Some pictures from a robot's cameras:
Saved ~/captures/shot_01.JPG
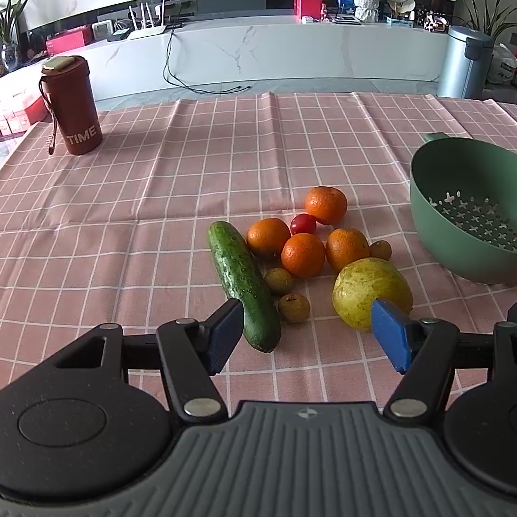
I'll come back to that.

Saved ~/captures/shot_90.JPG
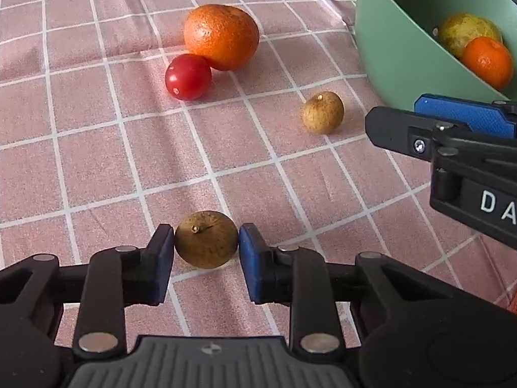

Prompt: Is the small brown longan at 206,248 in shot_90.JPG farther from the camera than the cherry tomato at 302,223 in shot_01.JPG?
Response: No

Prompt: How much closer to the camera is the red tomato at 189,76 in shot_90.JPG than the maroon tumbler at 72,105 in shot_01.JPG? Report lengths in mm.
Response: 227 mm

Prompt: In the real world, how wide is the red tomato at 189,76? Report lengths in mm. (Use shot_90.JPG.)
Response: Roughly 28 mm

